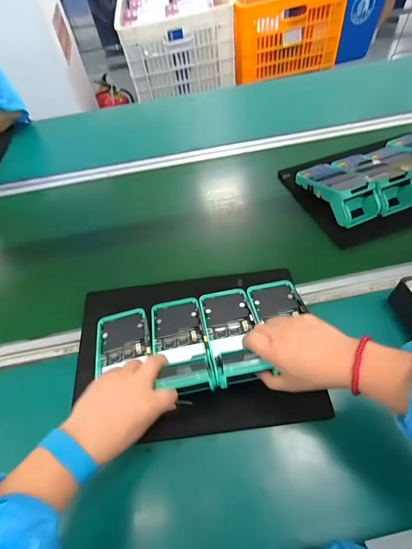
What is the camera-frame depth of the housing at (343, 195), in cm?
59.7
